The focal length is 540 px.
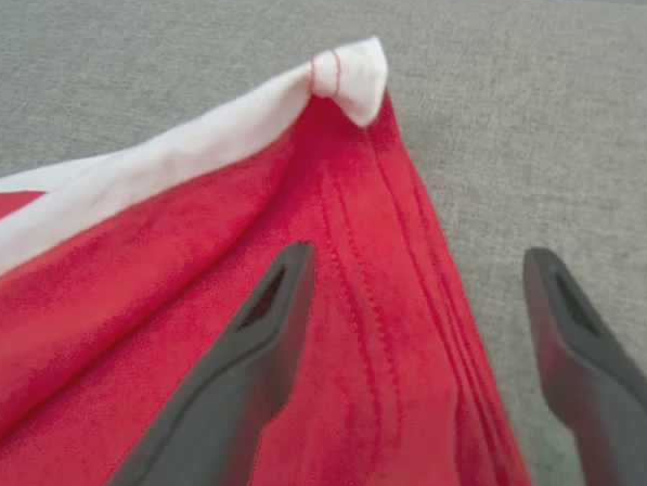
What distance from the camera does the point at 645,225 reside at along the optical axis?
4.61 inches

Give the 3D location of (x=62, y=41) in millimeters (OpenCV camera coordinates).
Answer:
(-99, -78, 221)

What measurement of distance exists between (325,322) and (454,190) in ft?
0.158

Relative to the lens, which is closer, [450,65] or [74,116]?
[450,65]

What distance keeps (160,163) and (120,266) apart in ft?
0.085

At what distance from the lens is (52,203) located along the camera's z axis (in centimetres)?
13.5

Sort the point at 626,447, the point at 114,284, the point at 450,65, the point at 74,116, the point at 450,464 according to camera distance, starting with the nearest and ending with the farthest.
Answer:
the point at 626,447 < the point at 450,464 < the point at 114,284 < the point at 450,65 < the point at 74,116

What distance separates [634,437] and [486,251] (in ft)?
0.219

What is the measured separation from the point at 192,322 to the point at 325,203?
0.042 meters

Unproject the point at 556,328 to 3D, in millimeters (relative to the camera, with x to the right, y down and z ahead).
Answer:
(37, 14, 80)

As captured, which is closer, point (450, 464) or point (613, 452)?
point (613, 452)

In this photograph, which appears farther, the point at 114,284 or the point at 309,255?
the point at 114,284

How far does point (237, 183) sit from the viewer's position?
135 mm

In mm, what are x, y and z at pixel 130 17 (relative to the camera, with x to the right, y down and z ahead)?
(-75, -89, 222)

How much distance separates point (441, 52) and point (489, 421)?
0.118m

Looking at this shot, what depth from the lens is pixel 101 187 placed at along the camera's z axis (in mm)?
133

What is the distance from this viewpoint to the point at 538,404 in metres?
0.106

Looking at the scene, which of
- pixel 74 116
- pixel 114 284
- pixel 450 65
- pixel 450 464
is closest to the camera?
pixel 450 464

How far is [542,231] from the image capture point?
0.123 m

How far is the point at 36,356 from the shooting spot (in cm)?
12.6

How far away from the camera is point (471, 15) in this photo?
0.579 ft

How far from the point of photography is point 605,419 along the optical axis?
2.60 inches

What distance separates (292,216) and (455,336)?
0.052 meters
